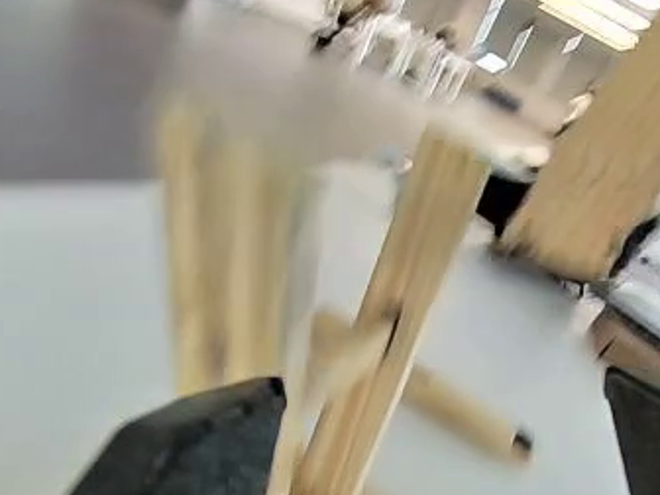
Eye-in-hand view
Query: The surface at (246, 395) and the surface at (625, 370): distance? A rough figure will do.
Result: 6 cm
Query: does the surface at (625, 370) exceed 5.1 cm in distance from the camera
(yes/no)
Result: yes
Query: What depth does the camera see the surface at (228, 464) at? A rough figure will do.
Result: 8 cm
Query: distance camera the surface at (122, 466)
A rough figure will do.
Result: 6 cm
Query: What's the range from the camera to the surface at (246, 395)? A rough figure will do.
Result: 9 cm
